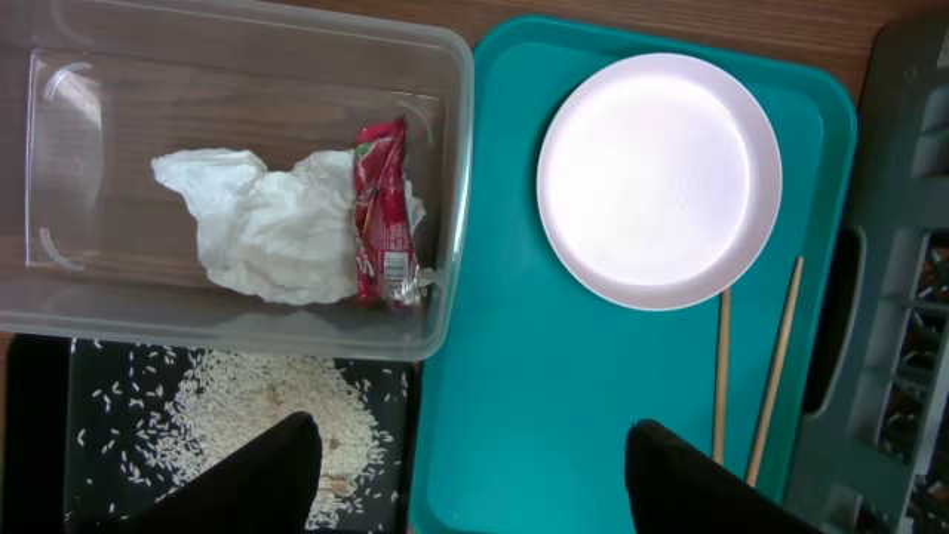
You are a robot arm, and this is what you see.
<question>Camera view: the red wrapper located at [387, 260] left or right of the gripper?
(a) right
(b) left</question>
<answer>b</answer>
<question>Does the white bowl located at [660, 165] lie on the left-hand or right-hand side of the gripper?
(a) right
(b) left</question>
<answer>a</answer>
<question>Would moving the gripper 0.2 meters in its pointing direction leave it still before the white bowl?
(a) Yes
(b) No</question>
<answer>a</answer>
<question>The red wrapper — how far ahead of the fingertips along the approach axis?
(a) 0.94 meters
(b) 0.45 meters
(c) 0.22 meters
(d) 0.11 meters</question>
<answer>c</answer>
